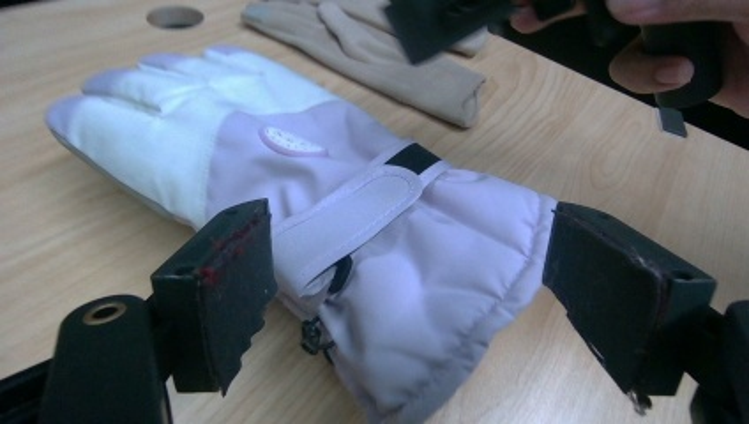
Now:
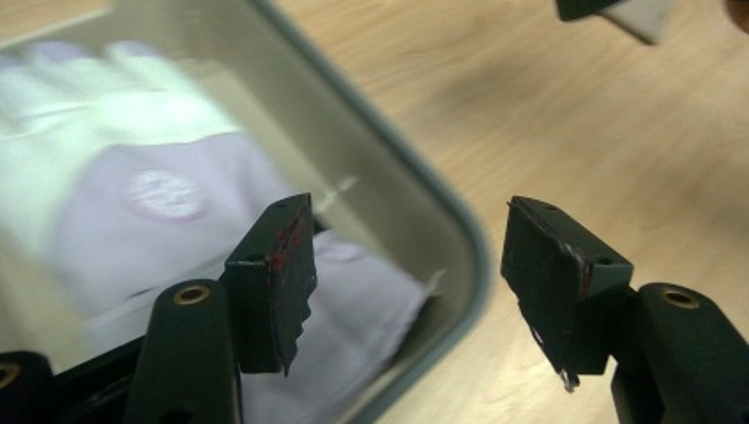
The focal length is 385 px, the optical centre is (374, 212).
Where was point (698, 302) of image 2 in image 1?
on the gripper
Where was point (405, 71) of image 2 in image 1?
[83, 231]
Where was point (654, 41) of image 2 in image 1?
[467, 129]
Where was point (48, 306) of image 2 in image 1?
out of view
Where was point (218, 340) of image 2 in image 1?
on the gripper
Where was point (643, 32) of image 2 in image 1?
[453, 120]
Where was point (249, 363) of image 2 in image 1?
on the gripper
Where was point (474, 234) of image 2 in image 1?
out of view
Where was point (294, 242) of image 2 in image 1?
on the gripper
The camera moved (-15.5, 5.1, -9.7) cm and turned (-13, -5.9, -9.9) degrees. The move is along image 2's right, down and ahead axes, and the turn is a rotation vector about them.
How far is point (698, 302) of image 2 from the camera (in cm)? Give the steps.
In image 1: it moves with the camera, so can't triangulate
Depth ≈ 6.4 cm
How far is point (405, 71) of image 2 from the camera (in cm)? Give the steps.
In image 1: (83, 231)
Lens distortion: small
Without the rotation = (83, 231) rotated by (13, 5.9, 9.9) degrees = (142, 100)
Parallax in x = 142 − 405 = -263 px
Pixels from centre = 142 − 374 = -232 px
Depth = (focal length × move right − pixels from centre × move ahead) / parallax = (385 × (-15.5) − (-232) × (-9.7)) / (-263) = (-5967.5 − 2250.4) / (-263) = -8217.9 / (-263) = 31.2 cm
